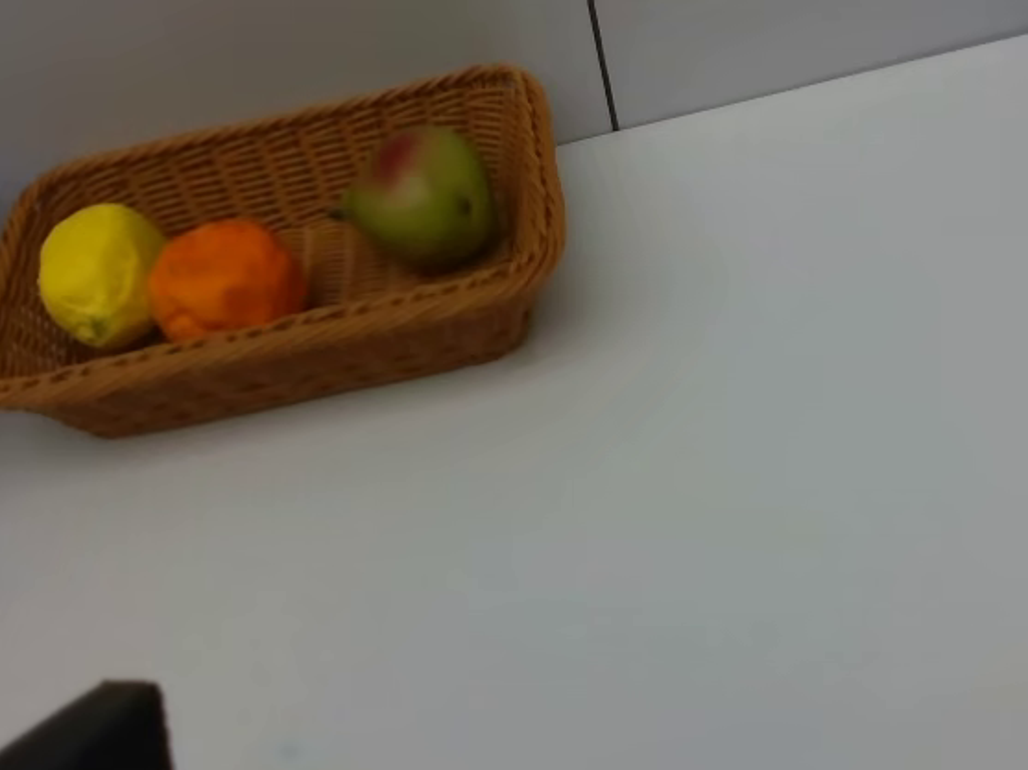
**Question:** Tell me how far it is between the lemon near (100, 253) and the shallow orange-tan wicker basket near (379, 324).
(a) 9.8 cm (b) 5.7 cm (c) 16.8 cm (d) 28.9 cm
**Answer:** (c)

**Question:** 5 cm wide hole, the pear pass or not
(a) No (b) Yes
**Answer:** (a)

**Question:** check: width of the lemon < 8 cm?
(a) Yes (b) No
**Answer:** (a)

